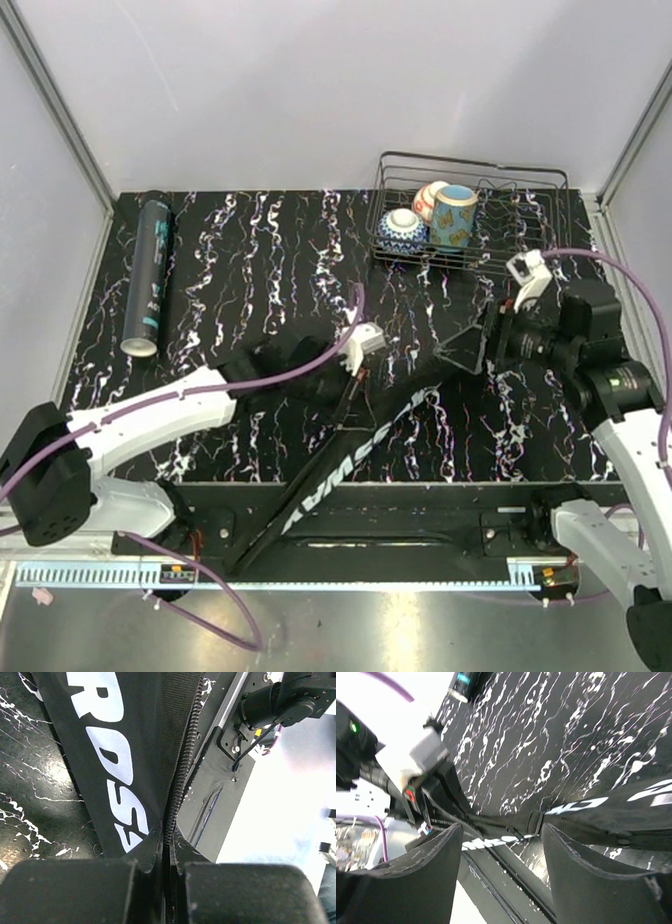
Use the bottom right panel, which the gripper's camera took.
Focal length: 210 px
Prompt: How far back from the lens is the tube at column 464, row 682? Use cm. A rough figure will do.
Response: Roughly 59 centimetres

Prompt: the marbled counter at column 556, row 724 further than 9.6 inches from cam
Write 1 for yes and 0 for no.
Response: 1

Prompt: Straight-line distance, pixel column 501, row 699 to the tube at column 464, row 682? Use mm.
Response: Roughly 137 millimetres

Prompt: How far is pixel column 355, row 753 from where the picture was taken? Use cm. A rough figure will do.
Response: Roughly 21 centimetres

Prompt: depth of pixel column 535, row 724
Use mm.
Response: Roughly 458 millimetres

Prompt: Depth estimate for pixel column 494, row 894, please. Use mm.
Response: Roughly 445 millimetres

